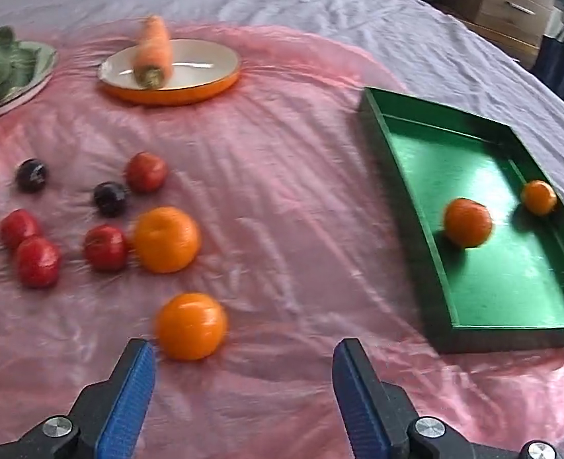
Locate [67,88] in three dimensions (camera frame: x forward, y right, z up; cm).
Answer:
(41.0, -24.9, 17.0)

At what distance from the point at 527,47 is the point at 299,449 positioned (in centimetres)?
208.9

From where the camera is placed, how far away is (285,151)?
361 mm

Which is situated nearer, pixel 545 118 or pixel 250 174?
pixel 250 174

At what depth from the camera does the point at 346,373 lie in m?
0.105

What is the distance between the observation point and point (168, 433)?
0.189 metres

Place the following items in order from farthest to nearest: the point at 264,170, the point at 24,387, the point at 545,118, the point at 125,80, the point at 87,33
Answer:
the point at 545,118, the point at 87,33, the point at 125,80, the point at 264,170, the point at 24,387

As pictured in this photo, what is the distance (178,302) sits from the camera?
8.87 inches

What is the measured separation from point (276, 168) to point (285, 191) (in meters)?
0.031

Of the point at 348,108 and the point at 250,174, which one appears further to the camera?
the point at 348,108

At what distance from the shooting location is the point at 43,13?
21.97 inches

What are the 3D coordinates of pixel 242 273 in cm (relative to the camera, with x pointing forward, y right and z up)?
(26.6, -2.6, -2.9)

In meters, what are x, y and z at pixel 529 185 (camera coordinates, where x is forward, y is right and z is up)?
(0.387, 0.275, 0.050)

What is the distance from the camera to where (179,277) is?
0.264m

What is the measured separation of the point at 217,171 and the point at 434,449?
27.2 cm

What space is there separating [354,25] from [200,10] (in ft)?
0.948

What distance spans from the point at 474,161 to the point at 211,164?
0.309 metres

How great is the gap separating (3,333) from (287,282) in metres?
0.188

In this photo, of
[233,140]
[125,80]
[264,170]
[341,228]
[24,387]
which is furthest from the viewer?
[125,80]

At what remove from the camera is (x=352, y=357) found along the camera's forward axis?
107mm

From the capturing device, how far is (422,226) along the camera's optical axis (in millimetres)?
288

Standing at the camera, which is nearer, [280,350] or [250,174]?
[280,350]

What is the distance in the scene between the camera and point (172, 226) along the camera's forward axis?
0.260m
